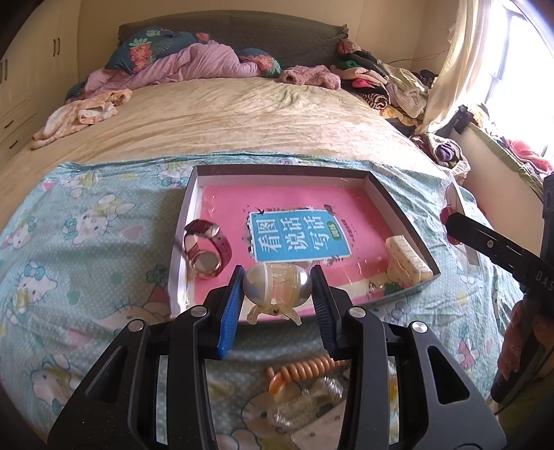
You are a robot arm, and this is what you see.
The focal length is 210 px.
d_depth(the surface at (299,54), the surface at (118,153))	1066 millimetres
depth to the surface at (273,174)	327 millimetres
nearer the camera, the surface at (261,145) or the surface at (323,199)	the surface at (323,199)
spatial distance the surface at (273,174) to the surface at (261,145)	146 millimetres
